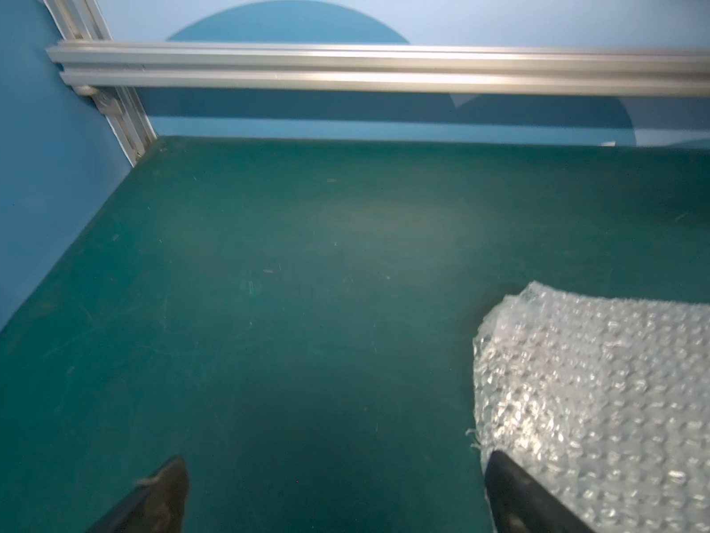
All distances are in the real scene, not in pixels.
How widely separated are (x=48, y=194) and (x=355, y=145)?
0.320 metres

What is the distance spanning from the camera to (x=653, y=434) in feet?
0.564

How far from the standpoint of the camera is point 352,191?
0.300m

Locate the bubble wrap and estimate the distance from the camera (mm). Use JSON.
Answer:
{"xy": [630, 405], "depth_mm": 181}

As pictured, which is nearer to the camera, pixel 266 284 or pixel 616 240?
pixel 266 284

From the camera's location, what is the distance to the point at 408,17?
303 mm

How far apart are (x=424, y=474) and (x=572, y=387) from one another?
0.104m

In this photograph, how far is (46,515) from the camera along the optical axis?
139mm

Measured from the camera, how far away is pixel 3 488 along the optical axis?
0.144m

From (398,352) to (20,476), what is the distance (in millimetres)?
223

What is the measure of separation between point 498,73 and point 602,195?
15.0 cm

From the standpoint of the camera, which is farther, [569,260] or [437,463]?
[569,260]

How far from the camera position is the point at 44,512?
0.459 ft

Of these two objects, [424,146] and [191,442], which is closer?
[191,442]

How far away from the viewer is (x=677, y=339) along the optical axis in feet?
0.685

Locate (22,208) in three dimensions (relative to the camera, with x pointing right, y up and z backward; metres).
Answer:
(-0.303, 0.050, -0.253)

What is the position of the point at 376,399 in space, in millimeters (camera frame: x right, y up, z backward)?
(13, -76, -180)

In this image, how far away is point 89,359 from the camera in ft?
0.616
